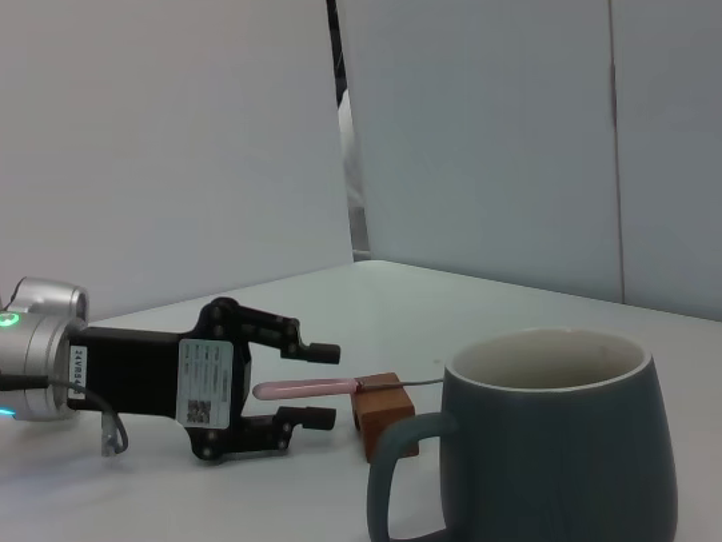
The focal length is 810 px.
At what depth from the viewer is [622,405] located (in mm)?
281

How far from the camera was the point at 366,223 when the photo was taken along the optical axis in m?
1.031

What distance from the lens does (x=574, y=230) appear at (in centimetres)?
73.0

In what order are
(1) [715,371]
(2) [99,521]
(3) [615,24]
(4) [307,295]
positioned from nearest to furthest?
1. (2) [99,521]
2. (1) [715,371]
3. (3) [615,24]
4. (4) [307,295]

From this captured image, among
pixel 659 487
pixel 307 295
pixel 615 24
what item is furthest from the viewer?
pixel 307 295

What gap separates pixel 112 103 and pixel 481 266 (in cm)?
41.7

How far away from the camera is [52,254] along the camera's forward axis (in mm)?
839

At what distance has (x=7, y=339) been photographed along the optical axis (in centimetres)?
44.7

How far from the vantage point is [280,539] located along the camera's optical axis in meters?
0.374

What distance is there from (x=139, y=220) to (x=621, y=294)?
502 mm

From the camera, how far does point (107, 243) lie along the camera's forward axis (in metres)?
0.865

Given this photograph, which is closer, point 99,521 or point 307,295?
point 99,521

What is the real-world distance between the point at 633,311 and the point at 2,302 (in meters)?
0.606

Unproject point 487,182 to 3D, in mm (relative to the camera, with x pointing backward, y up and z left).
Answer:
(-815, 90, -128)

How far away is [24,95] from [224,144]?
8.20 inches

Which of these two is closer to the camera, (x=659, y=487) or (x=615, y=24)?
(x=659, y=487)

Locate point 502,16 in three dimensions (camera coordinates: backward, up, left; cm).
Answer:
(-74.4, 23.2, -12.9)

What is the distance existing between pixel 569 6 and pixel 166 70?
1.389 feet

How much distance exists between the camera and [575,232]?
0.730 meters

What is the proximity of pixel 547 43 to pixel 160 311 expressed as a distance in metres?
0.481

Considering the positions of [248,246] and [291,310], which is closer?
[291,310]

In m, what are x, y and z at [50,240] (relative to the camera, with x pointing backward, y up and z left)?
(-0.836, 0.030, 0.316)

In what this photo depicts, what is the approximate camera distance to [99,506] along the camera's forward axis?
43.0cm
